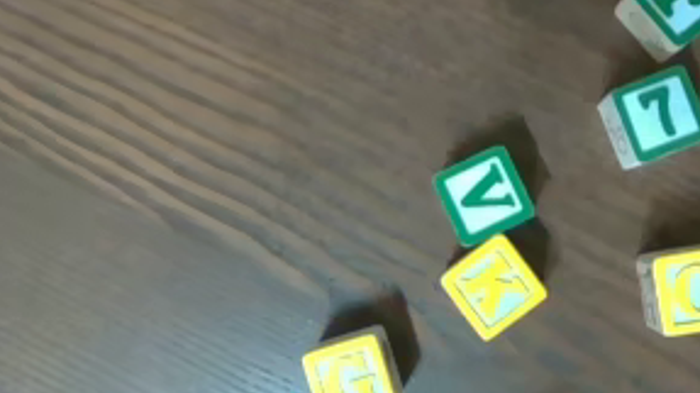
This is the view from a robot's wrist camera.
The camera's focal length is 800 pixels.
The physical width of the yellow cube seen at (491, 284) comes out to 29 mm.
